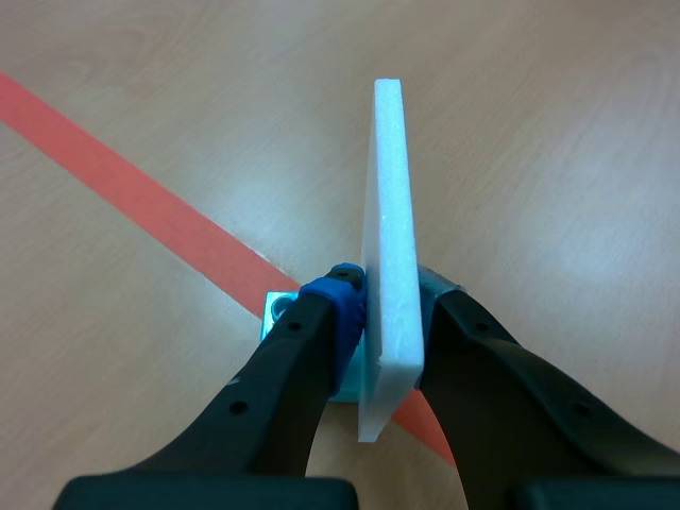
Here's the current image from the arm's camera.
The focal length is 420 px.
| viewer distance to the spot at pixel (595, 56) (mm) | 213 |
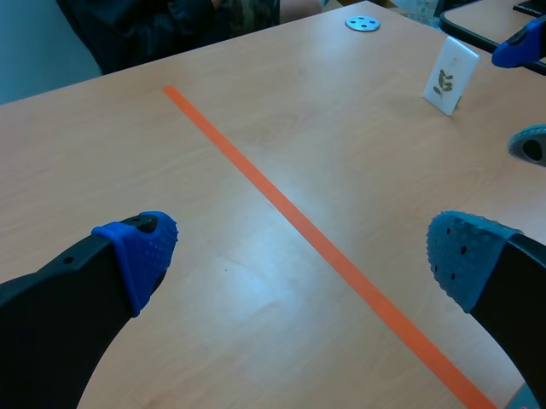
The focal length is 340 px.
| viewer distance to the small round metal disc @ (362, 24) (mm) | 663 |
